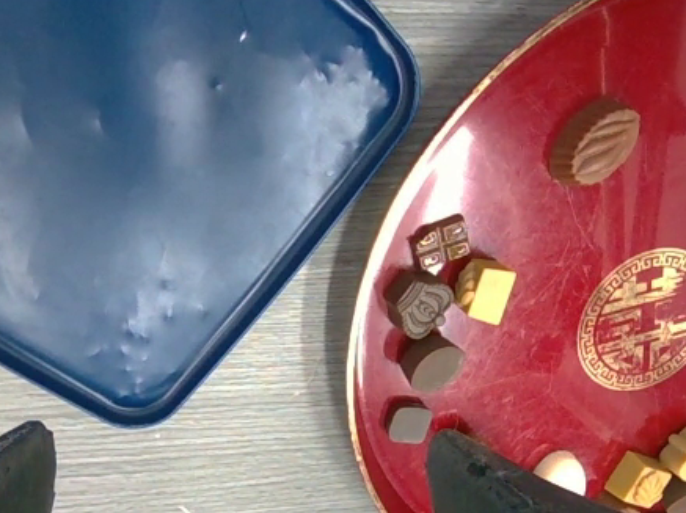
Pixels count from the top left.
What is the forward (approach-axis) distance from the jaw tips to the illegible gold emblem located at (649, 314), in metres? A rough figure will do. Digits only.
0.13
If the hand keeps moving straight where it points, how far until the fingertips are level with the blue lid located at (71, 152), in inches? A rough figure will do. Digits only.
5
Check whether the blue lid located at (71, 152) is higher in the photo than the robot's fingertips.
Yes.
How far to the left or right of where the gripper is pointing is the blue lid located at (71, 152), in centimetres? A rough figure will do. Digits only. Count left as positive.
+6
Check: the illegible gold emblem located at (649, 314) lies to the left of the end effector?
No.
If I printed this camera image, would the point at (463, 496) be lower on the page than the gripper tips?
Yes.
